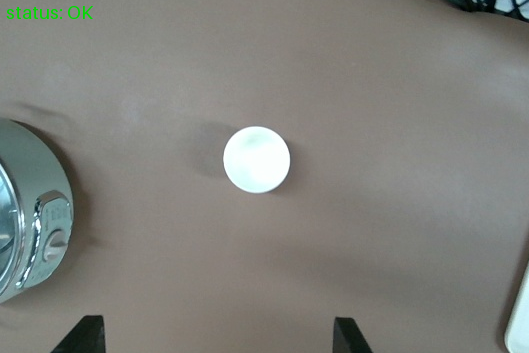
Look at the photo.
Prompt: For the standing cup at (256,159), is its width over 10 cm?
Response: no

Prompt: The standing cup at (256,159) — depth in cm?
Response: 46.7

